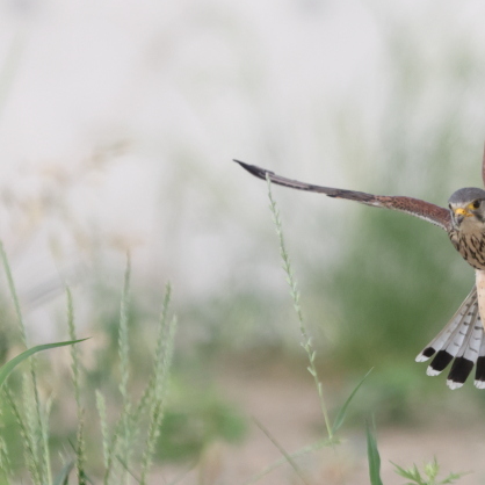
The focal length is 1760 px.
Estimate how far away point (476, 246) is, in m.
1.82
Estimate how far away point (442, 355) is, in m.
1.93
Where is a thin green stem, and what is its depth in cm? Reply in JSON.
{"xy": [299, 312], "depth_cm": 183.0}
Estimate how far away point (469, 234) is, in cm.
181.3
